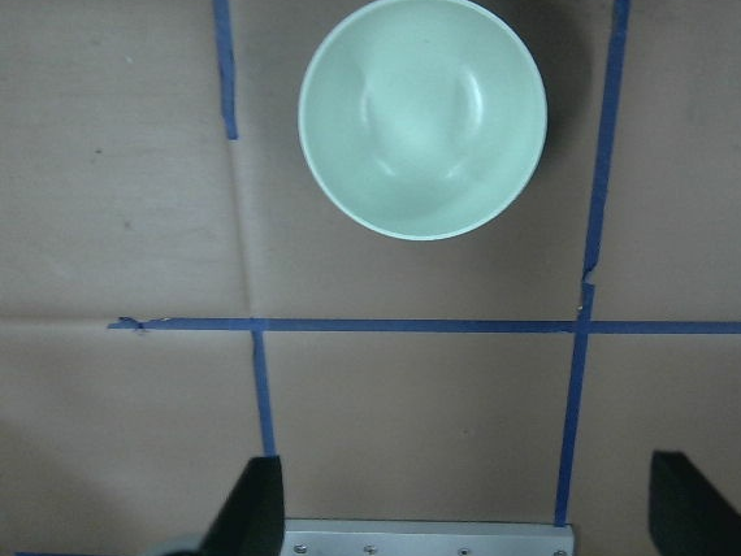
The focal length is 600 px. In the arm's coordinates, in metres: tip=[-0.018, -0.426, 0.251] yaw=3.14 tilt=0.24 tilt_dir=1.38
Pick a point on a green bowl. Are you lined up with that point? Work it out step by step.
Green bowl: at (423, 107)
Going straight down, the gripper lands at: (455, 238)
Gap right in the picture ≈ -0.020 m
Gap up in the picture ≈ 0.071 m
Picture right, in the arm's axes = (cos(yaw), sin(yaw)) = (cos(3.14), sin(3.14)) = (-1.000, 0.002)
Picture up, in the arm's axes = (-sin(yaw), cos(yaw)) = (-0.002, -1.000)
Move = gap right * picture right + gap up * picture up = -0.020 * (-1.000, 0.002) + 0.071 * (-0.002, -1.000) = (0.020, -0.071) m
New position = tip + move = (-0.018, -0.426) + (0.020, -0.071) = (0.002, -0.497) m
Distance to move = sqrt(0.020^2 + (-0.071)^2) = 0.074 m
Lined up (within 0.02 m)? 0.074 >= 0.02, so no
